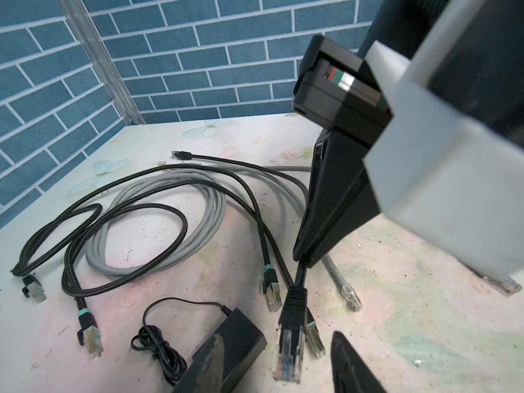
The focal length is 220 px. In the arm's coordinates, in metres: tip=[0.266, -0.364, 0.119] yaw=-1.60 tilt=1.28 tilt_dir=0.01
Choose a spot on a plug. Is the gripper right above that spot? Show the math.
Plug: at (287, 350)
Spot straight below the gripper: (274, 346)
Offset right in the picture ≈ 0.005 m
Offset up in the picture ≈ -0.002 m
Picture right, in the arm's axes = (cos(yaw), sin(yaw)) = (cos(-1.60), sin(-1.60)) = (-0.029, -1.000)
Picture up, in the arm's axes = (-sin(yaw), cos(yaw)) = (1.000, -0.029)
Move = offset right * picture right + offset up * picture up = 0.005 * (-0.029, -1.000) + (-0.002) * (1.000, -0.029) = (-0.002, -0.005) m
Goal = tip + move = (0.266, -0.364) + (-0.002, -0.005) = (0.264, -0.369) m
Distance to move = sqrt((-0.002)^2 + (-0.005)^2) = 0.005 m
Lined up (within 0.02 m)? 0.005 < 0.02, so yes
